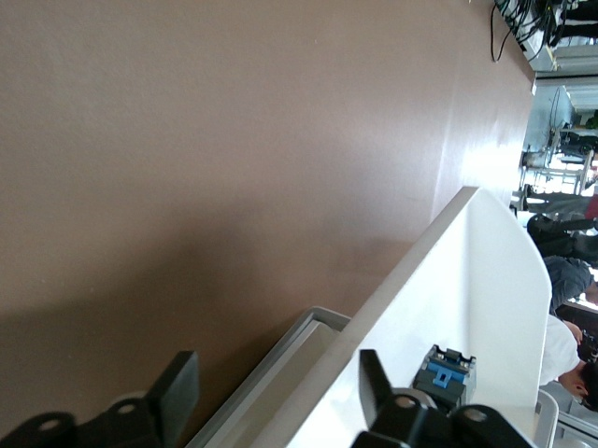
Of the two, point column 499, row 302 and point column 332, row 317, the one nearest the camera is point column 499, row 302.
From the look of it, point column 227, row 231 is 36.3 cm from the camera.
The distance of point column 227, row 231 from point column 339, row 129 is about 20.8 cm.
